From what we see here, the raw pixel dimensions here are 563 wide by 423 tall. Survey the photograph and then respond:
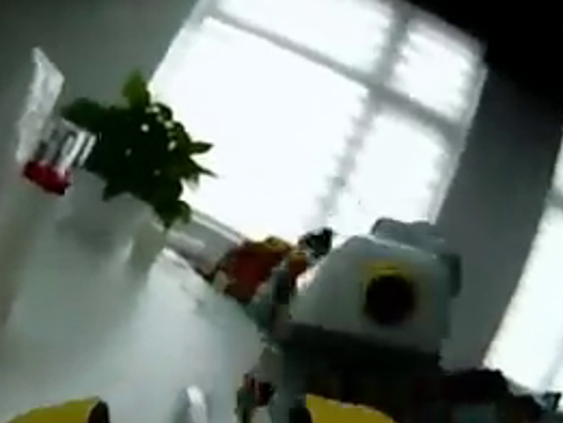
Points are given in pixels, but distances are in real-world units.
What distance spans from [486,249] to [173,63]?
2169mm

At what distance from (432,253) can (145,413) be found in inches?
9.51

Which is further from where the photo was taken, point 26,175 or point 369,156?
point 369,156

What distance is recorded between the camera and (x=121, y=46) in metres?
2.552

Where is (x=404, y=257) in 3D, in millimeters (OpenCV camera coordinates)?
(57, 21, 206)

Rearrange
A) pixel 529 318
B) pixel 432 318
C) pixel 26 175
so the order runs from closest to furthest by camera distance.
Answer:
1. pixel 432 318
2. pixel 26 175
3. pixel 529 318

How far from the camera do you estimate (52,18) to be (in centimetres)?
257.0

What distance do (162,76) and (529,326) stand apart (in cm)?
266.8

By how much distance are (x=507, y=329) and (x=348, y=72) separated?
1794mm

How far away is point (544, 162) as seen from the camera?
2615 mm

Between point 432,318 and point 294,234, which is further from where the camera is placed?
point 294,234

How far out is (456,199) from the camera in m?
2.577

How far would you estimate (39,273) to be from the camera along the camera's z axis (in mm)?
493

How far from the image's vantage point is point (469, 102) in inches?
105.29

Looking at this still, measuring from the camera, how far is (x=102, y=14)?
2.578 meters

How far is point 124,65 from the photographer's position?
2533mm

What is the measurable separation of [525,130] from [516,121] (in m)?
0.081

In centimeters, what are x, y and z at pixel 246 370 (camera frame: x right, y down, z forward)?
(-4.2, 22.0, 61.1)

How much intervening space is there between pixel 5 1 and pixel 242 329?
9.953ft

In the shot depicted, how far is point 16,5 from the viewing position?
257.4 cm

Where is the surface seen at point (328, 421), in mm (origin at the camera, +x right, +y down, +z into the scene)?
(12, 47, 96)

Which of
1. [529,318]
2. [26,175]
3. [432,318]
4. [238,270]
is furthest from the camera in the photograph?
[529,318]

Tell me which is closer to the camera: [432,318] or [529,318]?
[432,318]
